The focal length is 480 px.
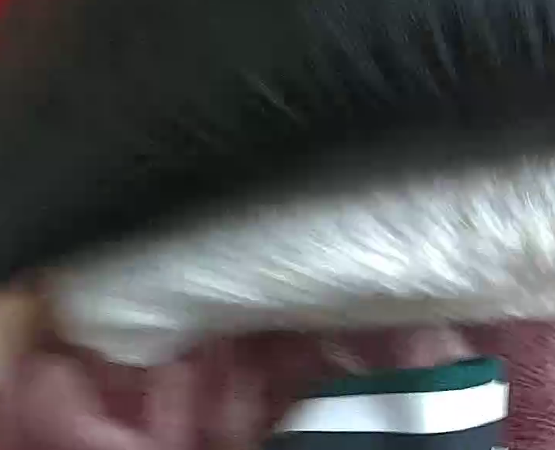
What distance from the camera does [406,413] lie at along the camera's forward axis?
12.4 cm

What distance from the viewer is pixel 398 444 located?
0.120 m

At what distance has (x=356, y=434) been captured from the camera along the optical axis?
128 millimetres

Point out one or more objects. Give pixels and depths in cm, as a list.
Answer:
- striped black-white cuff (383, 444): 12.2 cm

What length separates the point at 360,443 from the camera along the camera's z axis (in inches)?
4.96
